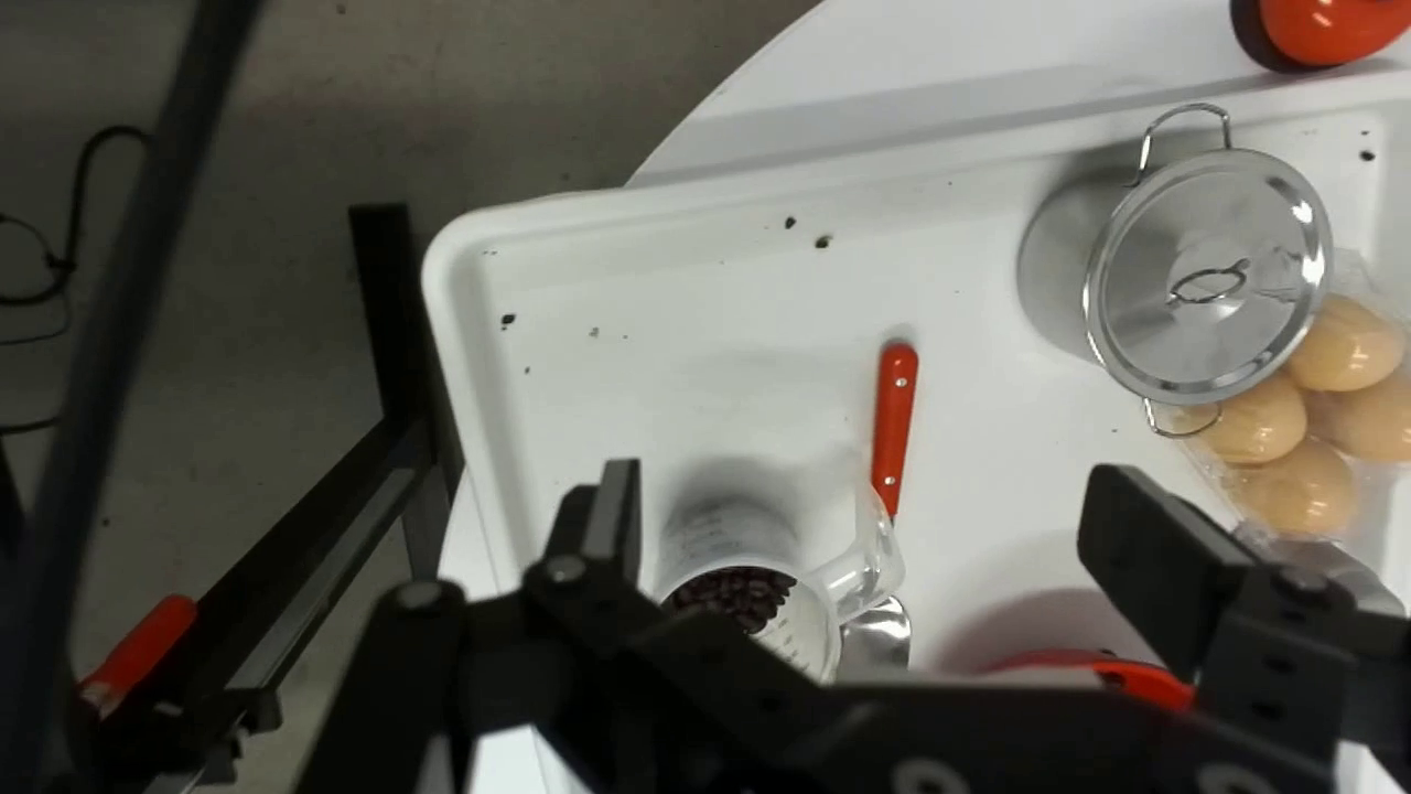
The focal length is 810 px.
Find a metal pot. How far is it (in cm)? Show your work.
Position in the image: (1173, 257)
Edges: (1083, 179), (1289, 354)
Size in pixels = sqrt((1289 - 1083)**2 + (354 - 179)**2) = 270 px
Real size ~ 11.3 cm
Distance from the camera = focal length * real size / size in pixels = 810 * 11.3 / 270 = 33.9 cm
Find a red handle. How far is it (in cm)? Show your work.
Position in the image: (898, 367)
Edges: (880, 498), (902, 343)
Size in pixels = sqrt((902 - 880)**2 + (498 - 343)**2) = 157 px
Real size ~ 8.0 cm
Distance from the camera = focal length * real size / size in pixels = 810 * 8.0 / 157 = 41.3 cm
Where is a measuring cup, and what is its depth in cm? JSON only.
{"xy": [728, 533], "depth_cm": 36.7}
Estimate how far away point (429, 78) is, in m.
1.05
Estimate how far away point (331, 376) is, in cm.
117.8
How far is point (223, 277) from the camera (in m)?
1.11
